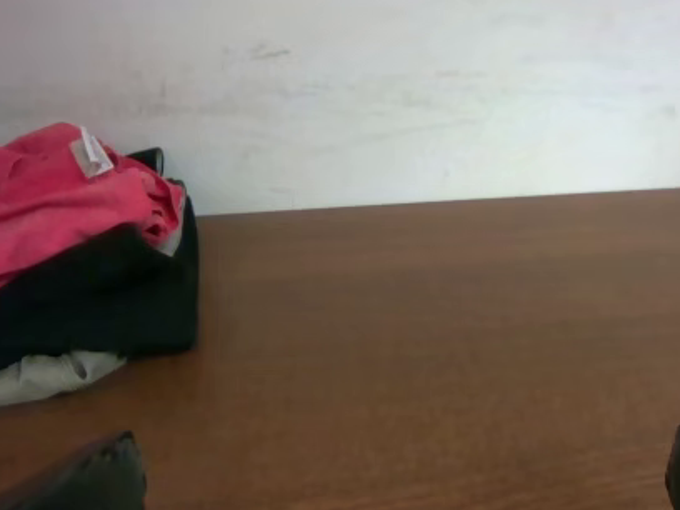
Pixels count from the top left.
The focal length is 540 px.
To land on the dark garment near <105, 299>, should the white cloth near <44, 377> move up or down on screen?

up

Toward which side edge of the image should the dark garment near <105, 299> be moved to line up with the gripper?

right

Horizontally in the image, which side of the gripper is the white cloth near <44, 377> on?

left

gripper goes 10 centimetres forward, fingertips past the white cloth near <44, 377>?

no

